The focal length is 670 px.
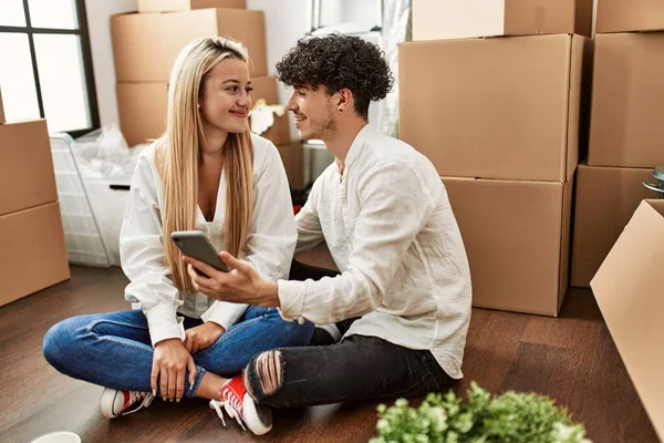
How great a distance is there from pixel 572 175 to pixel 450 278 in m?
0.85

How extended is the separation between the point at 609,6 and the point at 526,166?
56 centimetres

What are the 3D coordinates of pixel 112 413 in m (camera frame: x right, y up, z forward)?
(-0.50, -0.44, 1.53)

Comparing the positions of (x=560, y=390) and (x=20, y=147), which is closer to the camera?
(x=560, y=390)

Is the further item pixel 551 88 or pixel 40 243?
pixel 40 243

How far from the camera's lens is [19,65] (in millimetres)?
3014

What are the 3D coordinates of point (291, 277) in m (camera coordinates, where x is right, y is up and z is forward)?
(-0.12, -0.16, 1.93)

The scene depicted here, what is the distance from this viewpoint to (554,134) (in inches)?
77.4

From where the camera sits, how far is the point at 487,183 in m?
2.08

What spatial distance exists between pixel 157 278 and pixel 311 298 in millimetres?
452

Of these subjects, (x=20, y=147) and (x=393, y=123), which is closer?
(x=20, y=147)

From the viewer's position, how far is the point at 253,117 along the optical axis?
10.5 feet

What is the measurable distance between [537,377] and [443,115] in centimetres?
85

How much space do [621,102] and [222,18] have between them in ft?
5.99

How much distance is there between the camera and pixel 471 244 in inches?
84.4

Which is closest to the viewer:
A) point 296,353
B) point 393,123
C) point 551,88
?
point 296,353

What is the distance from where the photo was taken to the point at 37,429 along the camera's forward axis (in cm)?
152

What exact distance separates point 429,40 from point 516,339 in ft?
3.07

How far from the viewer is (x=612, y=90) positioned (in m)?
2.10

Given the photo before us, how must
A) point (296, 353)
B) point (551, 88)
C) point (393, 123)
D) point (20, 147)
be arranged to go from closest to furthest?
point (296, 353) < point (551, 88) < point (20, 147) < point (393, 123)

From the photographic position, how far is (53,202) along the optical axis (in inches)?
99.5

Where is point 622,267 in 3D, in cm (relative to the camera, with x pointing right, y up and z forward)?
(65, -10, 149)

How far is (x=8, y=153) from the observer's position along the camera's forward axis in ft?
7.68
